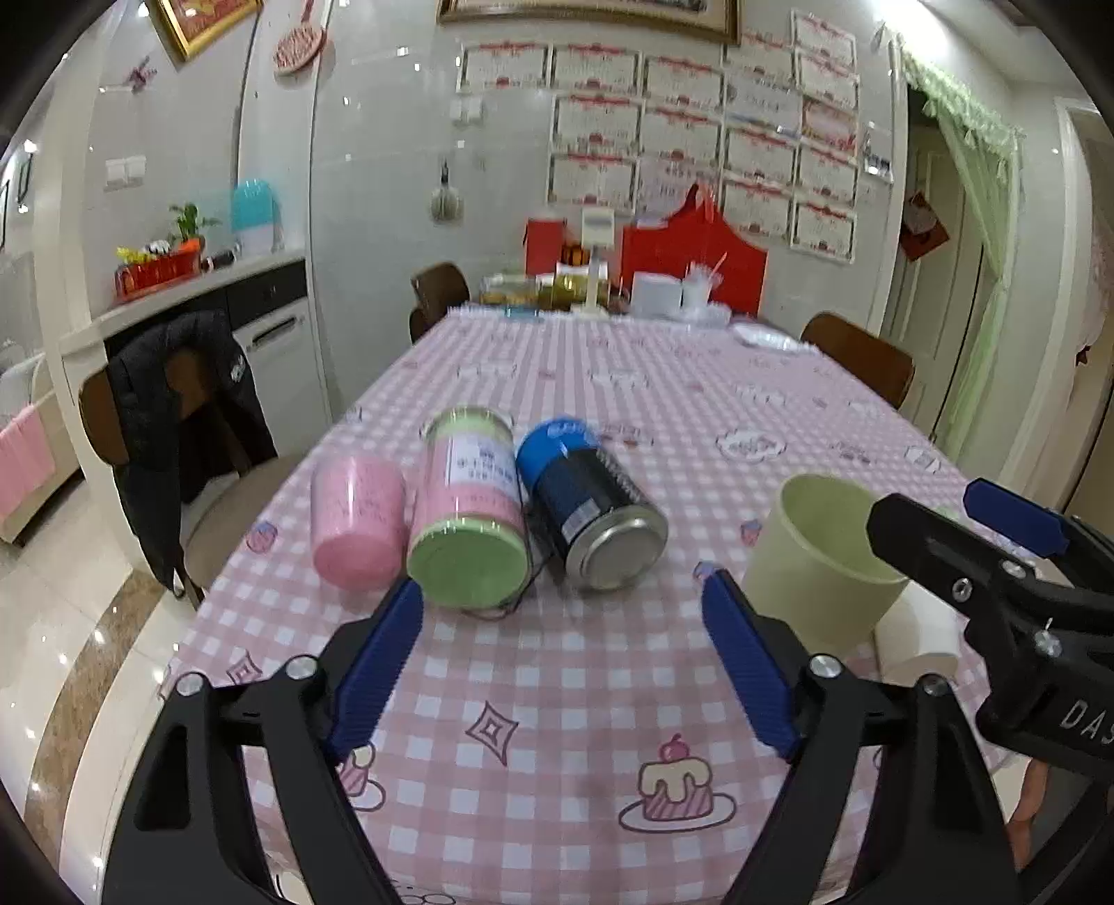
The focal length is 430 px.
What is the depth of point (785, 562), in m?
0.156
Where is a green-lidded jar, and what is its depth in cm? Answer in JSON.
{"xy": [466, 557], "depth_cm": 21.6}
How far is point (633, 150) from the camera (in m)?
1.055
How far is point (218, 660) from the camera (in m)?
0.174
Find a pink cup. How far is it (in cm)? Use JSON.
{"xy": [357, 494], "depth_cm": 23.4}
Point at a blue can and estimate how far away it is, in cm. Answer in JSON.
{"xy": [601, 523], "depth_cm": 22.5}
